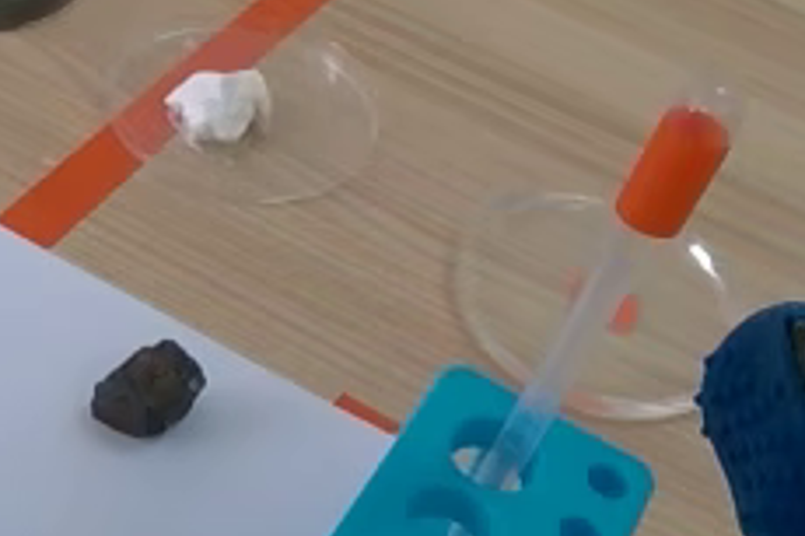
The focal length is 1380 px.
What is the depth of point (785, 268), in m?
0.459
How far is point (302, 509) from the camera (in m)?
0.357
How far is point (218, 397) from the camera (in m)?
0.378
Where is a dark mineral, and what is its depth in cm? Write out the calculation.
Pixel: (145, 394)
Opposite edges: (111, 425), (192, 358)
Size in pixels = sqrt((192 - 111)**2 + (425 - 358)**2) = 105 px
Actual size ~ 2.7 cm
Depth = focal length * actual size / size in pixels = 1380 * 2.7 / 105 = 35.5 cm
